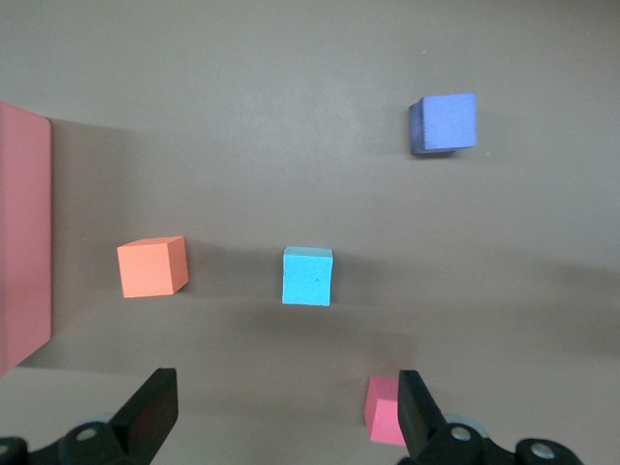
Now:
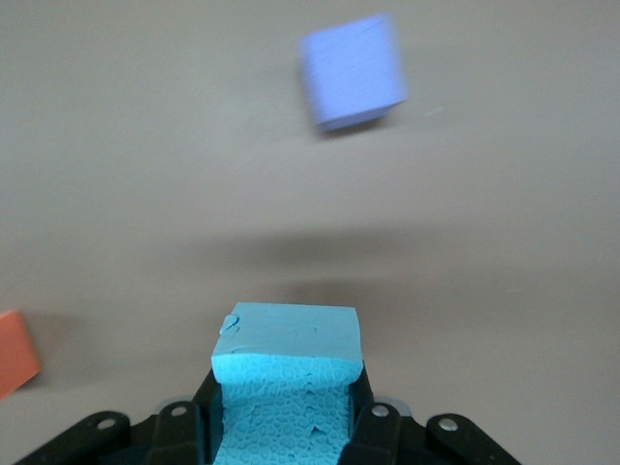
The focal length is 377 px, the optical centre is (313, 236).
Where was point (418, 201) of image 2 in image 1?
[466, 210]
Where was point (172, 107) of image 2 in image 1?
[319, 120]
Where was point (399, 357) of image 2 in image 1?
[434, 315]
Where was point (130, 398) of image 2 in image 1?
[242, 314]
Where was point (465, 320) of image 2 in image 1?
[483, 296]
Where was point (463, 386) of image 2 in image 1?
[473, 343]
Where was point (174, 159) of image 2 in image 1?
[313, 154]
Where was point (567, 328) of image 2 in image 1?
[549, 314]
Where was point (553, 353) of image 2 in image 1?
[537, 330]
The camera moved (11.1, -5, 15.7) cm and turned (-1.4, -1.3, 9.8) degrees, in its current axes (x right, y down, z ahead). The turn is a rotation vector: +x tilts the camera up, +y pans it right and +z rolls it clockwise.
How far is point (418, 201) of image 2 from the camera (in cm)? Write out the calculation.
In image 1: (466, 210)
Lens distortion: small
With the camera's turn undone = (466, 210) rotated by (1.4, 1.3, -9.8) degrees = (469, 174)
Disparity in x = 469 - 418 = 51 px
Pixels from centre = 469 - 313 = 156 px
Depth = (focal length * move right - pixels from centre * move ahead) / disparity = (377 * 11.1 - 156 * 15.7) / 51 = (4184.7 - 2449.2) / 51 = 1735.5 / 51 = 34.0 cm
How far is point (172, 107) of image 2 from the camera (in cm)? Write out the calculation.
In image 1: (319, 120)
Lens distortion: small
With the camera's turn undone = (319, 120) rotated by (1.4, 1.3, -9.8) degrees = (307, 110)
Disparity in x = 307 - 172 = 135 px
Pixels from centre = 307 - 313 = -6 px
Depth = (focal length * move right - pixels from centre * move ahead) / disparity = (377 * 11.1 - (-6) * 15.7) / 135 = (4184.7 - (-94.2)) / 135 = 4278.9 / 135 = 31.7 cm
